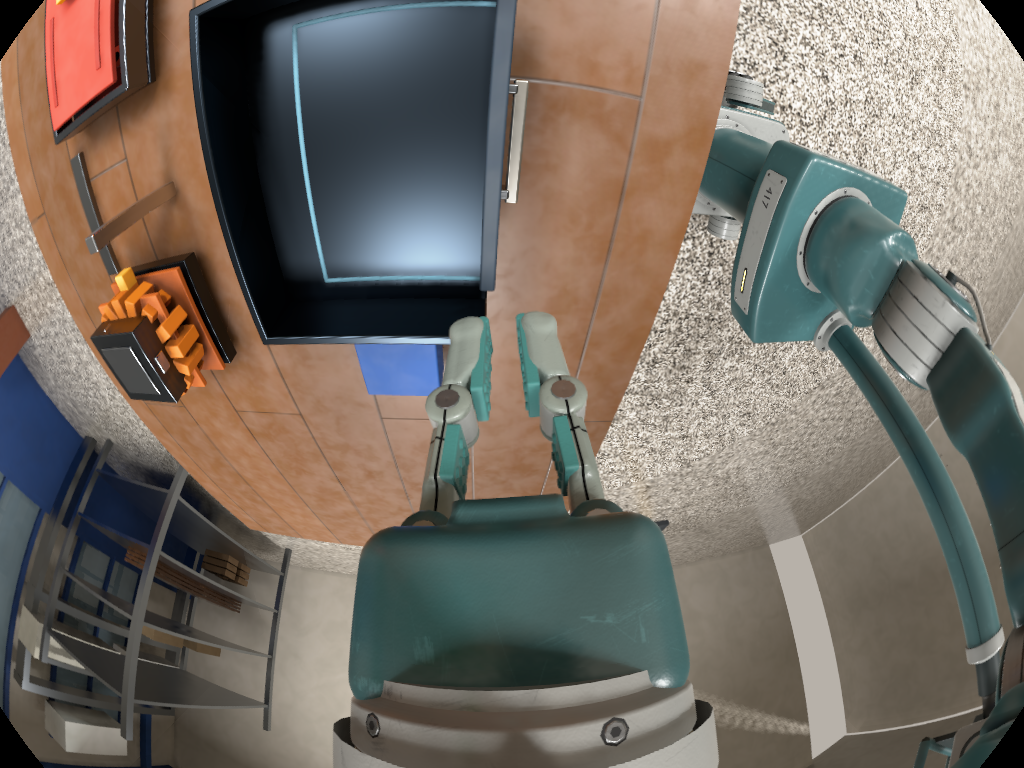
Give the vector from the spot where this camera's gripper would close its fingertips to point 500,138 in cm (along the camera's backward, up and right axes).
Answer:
(-5.7, 13.0, -0.4)

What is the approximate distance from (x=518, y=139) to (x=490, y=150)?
0.157 feet

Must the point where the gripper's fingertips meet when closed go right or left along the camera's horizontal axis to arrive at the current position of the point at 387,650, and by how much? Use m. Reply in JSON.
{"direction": "left", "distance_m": 0.017}

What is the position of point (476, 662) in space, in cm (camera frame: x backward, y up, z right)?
(-4.2, -4.1, -0.5)

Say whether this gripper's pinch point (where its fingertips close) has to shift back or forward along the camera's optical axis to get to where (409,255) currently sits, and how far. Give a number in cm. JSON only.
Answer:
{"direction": "forward", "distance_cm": 11.8}

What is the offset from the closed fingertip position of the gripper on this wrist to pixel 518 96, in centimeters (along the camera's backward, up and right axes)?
(-6.9, 18.0, 0.7)

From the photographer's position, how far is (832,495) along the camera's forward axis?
377.6 cm

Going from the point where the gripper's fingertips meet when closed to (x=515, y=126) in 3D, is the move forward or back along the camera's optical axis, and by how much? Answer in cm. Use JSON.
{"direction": "forward", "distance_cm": 8.5}

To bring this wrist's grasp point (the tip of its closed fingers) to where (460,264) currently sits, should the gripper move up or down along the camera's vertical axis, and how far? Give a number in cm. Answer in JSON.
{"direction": "up", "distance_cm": 7.4}

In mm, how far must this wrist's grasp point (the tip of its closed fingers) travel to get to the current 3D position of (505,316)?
296

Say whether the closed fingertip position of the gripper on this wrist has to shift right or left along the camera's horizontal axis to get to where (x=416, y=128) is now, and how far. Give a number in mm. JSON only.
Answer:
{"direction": "left", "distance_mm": 54}

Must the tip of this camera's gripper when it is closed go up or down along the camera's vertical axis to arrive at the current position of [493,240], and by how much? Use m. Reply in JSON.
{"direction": "up", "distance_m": 0.083}

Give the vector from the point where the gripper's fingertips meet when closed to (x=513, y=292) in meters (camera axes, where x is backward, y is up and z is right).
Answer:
(-0.265, 0.088, 0.004)

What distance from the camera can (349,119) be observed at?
0.16 m

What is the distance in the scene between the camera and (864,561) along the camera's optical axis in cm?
365.4

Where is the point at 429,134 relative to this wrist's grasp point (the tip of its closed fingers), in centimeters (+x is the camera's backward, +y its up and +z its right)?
(-5.8, 13.8, -4.7)

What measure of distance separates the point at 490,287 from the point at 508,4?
0.617ft

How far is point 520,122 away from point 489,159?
52 mm

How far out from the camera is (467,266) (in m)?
0.25

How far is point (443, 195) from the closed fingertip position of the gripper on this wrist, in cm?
14.7
